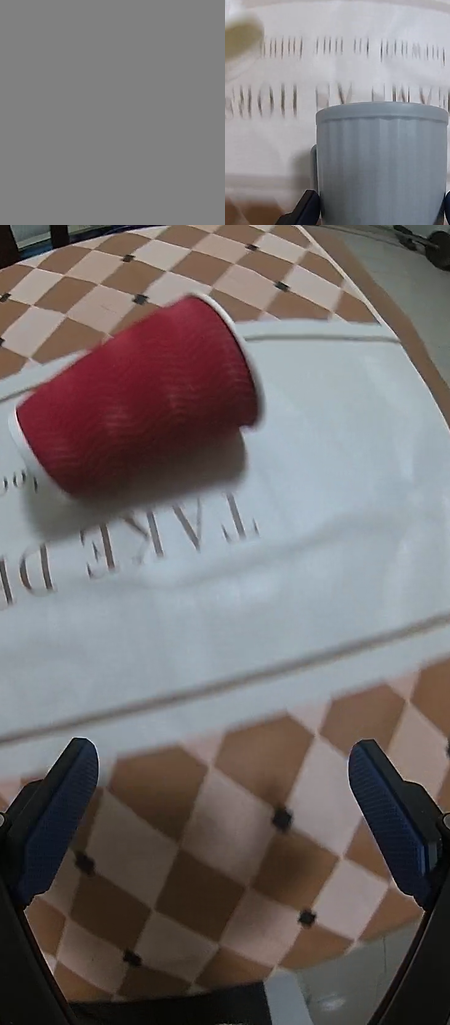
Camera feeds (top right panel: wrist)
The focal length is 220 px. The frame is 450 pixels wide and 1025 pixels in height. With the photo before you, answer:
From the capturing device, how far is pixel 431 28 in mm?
238

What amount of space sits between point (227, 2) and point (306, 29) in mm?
139

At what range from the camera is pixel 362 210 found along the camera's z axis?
81 millimetres

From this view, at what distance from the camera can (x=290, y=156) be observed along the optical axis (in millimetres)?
224

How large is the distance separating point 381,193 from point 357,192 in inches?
0.40

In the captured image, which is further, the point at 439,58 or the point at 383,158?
the point at 439,58

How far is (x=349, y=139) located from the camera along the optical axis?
0.086 meters

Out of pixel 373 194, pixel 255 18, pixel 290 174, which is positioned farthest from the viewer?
pixel 255 18

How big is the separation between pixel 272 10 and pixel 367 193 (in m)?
0.253

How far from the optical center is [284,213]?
0.708 ft

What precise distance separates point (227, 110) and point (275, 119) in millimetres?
65

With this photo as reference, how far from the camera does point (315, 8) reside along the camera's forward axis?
24.4cm

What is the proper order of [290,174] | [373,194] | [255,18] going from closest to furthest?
[373,194] < [290,174] < [255,18]

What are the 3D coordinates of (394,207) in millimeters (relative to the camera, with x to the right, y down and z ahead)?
(22, 38, 78)

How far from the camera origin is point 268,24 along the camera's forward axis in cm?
24.3

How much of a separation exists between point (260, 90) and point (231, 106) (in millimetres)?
41

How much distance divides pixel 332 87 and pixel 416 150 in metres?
0.160

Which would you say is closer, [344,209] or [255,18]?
[344,209]

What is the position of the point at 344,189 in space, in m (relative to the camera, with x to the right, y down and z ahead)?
(0.002, 0.032, 0.087)

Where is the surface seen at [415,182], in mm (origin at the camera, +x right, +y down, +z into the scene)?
(31, 29, 80)

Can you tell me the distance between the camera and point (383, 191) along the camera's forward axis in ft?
0.260

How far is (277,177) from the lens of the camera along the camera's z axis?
0.727 feet

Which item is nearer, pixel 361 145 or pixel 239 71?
pixel 361 145
